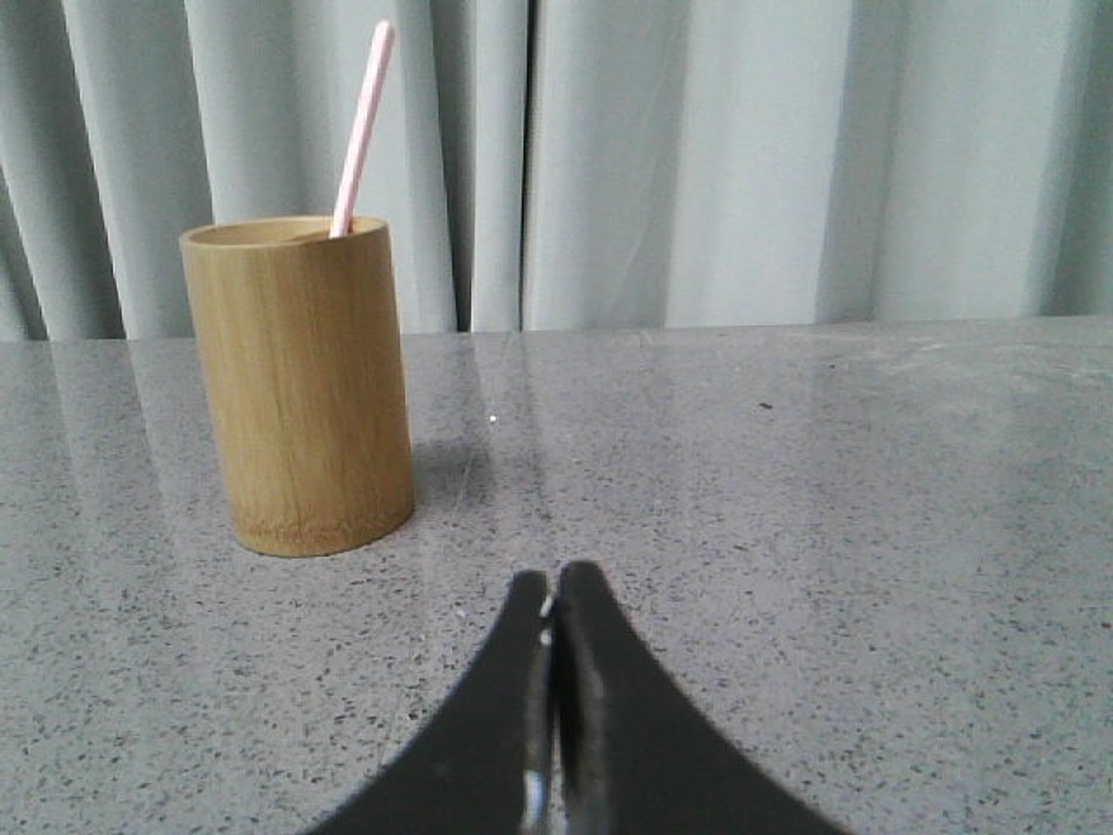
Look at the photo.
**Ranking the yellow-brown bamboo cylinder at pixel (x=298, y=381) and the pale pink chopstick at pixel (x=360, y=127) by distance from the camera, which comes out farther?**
I'd go with the pale pink chopstick.

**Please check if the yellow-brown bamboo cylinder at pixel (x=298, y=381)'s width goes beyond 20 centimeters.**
No

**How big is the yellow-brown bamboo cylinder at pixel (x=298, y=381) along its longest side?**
14.8 centimeters or so.

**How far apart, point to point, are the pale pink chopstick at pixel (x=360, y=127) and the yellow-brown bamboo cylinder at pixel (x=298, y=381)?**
~12.8 centimeters

